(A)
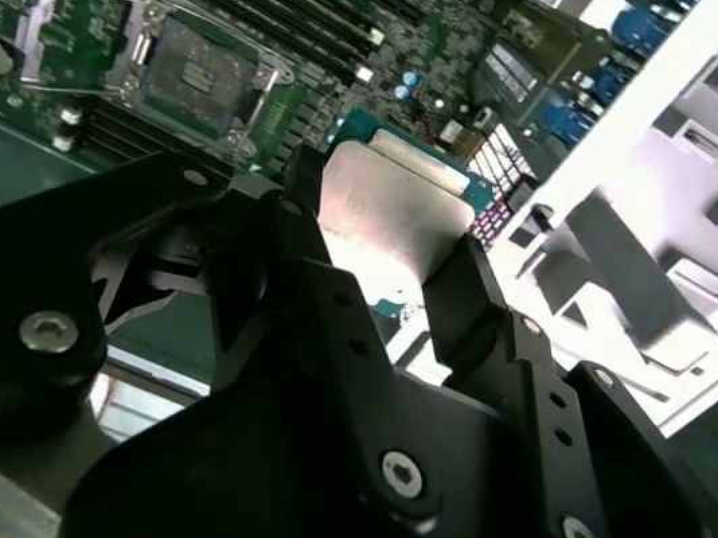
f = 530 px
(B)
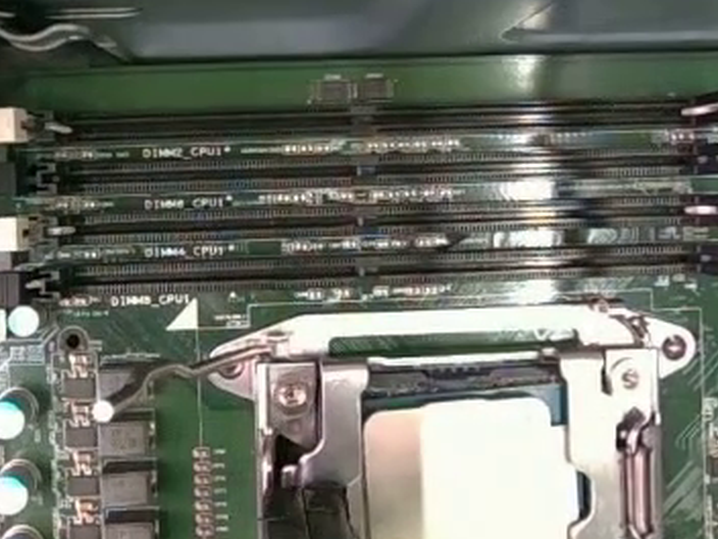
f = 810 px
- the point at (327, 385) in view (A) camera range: 7.3 centimeters.
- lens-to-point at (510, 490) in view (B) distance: 17.3 centimeters.
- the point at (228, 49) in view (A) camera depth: 31.1 centimeters.
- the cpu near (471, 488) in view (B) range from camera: 17.2 centimeters.
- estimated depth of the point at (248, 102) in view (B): 16.4 centimeters.
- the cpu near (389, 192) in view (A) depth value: 14.3 centimeters.
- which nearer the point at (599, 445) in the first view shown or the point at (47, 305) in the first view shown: The point at (47, 305) in the first view shown.
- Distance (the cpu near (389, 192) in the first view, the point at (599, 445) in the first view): 7.7 centimeters.
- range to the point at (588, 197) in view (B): 17.6 centimeters.
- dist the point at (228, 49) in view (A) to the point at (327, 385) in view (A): 29.0 centimeters.
